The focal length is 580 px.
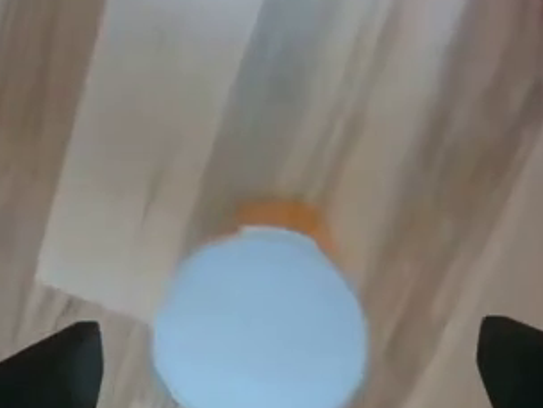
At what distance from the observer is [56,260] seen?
0.602ft

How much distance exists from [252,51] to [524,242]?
98 millimetres

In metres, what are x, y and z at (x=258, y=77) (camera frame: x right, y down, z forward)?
(-0.004, -0.036, 0.171)

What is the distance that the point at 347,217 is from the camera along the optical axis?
0.178m

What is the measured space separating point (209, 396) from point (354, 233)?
0.264 ft

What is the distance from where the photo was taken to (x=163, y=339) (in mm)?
112

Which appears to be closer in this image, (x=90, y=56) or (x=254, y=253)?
(x=254, y=253)

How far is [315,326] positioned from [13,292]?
0.121 metres

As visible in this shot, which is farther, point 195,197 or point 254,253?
point 195,197

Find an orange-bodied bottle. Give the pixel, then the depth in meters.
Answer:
(259, 331), 0.112 meters

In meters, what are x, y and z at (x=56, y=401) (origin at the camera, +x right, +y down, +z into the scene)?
(-0.032, 0.029, 0.082)

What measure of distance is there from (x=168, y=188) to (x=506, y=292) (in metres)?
0.108

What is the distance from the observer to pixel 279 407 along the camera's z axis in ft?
0.376

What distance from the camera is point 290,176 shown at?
0.578 ft

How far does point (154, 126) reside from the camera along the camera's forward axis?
0.175 m

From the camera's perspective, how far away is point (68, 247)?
0.183m

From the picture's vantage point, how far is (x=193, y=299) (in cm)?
11.1
